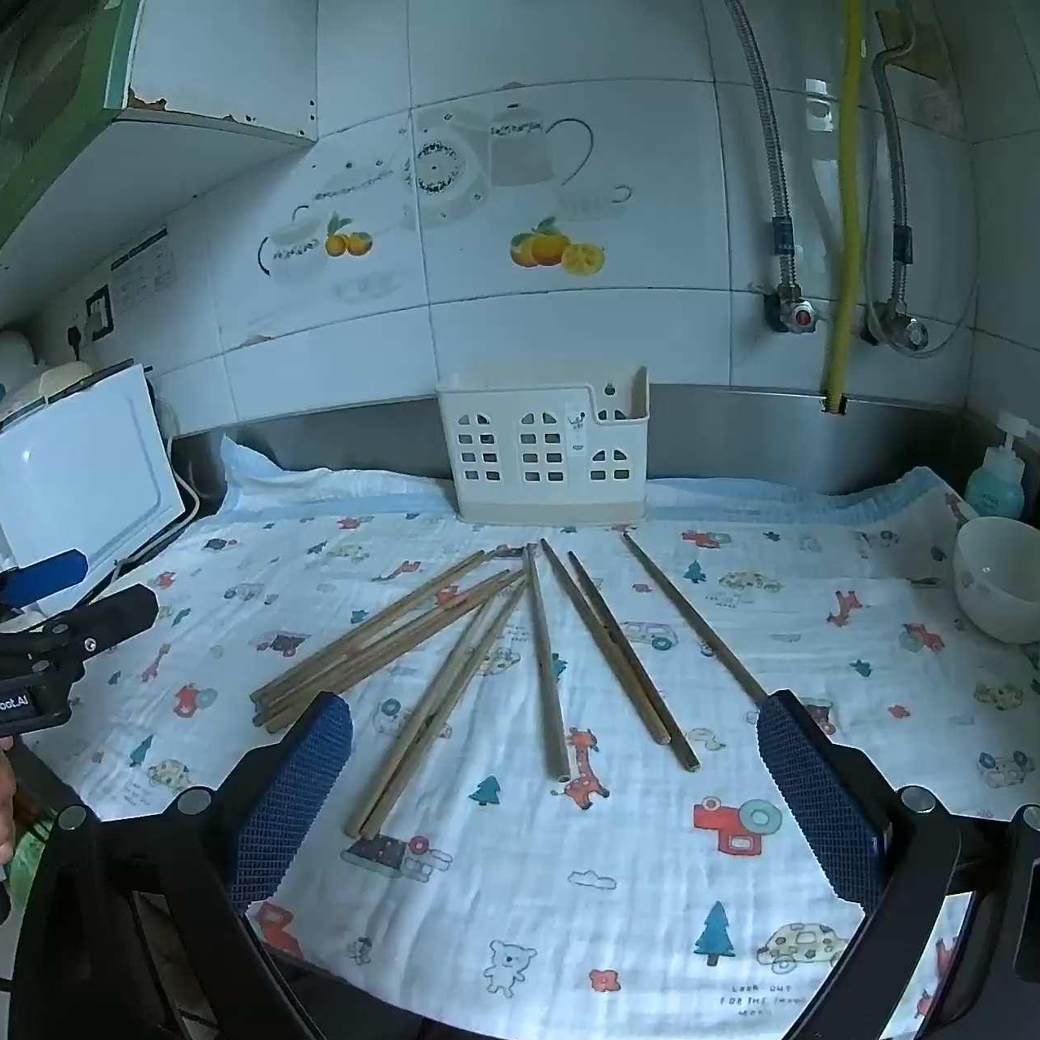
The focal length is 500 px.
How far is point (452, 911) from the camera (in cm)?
18.6
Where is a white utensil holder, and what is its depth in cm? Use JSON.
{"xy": [540, 454], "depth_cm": 45.5}
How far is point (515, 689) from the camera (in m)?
0.31
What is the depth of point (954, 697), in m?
0.25
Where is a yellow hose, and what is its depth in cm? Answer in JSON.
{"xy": [847, 296], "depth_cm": 41.0}
